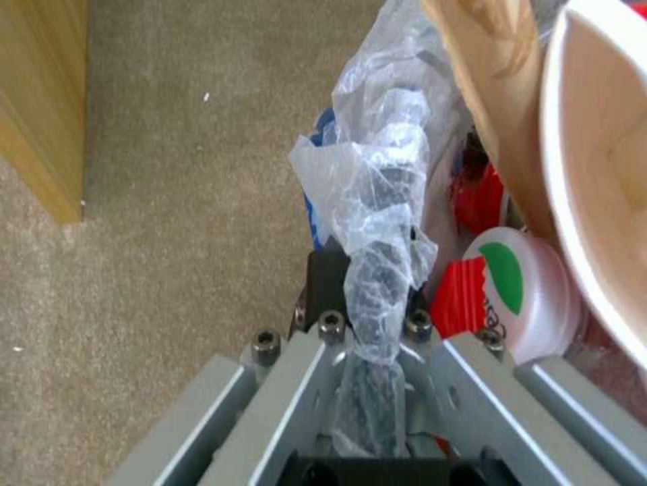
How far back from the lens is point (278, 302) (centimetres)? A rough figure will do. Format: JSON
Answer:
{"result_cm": 42}
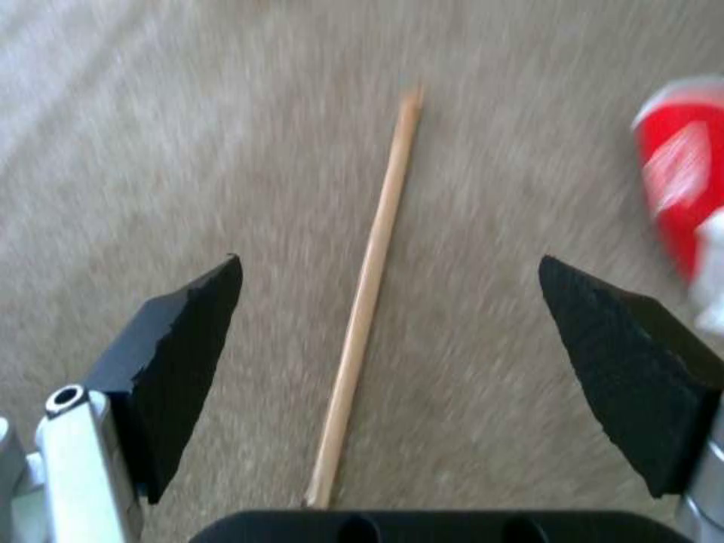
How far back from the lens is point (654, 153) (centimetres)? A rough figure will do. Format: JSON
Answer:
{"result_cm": 23}
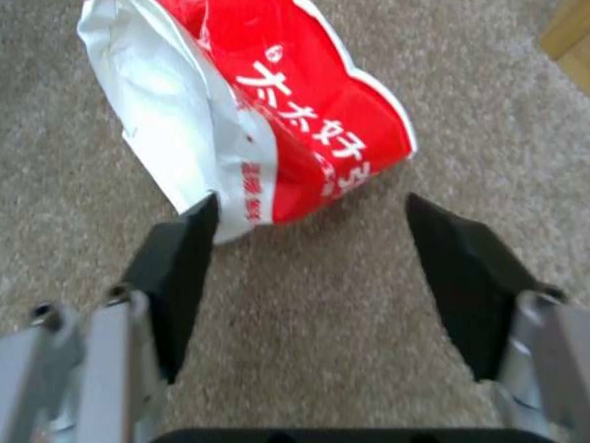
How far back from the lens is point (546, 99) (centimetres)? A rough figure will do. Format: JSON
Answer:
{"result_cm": 22}
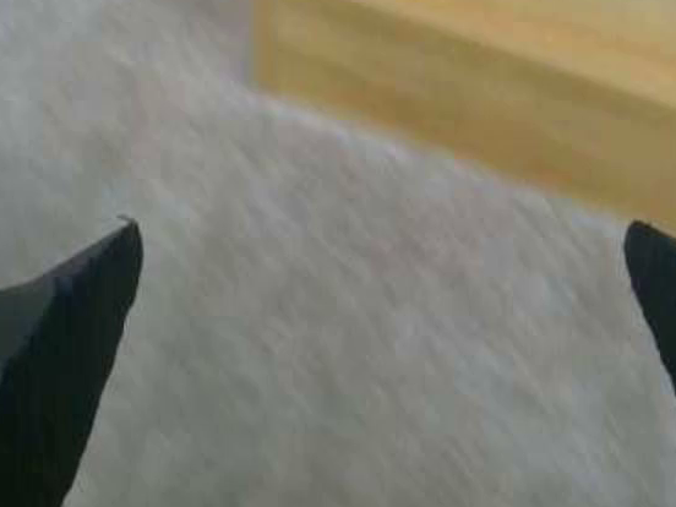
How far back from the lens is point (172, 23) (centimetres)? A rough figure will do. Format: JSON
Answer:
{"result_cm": 50}
